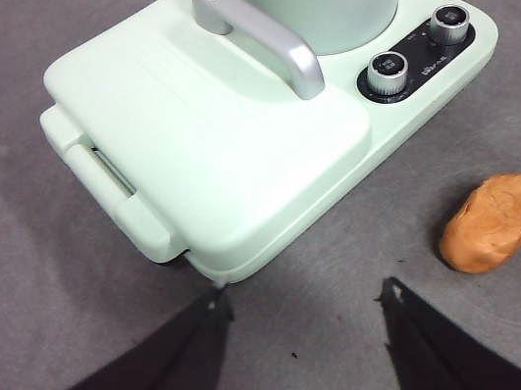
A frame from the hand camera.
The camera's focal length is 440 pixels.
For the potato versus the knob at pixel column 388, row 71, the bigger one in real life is the potato.
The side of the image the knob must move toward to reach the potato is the right.
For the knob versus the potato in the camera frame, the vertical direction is up.
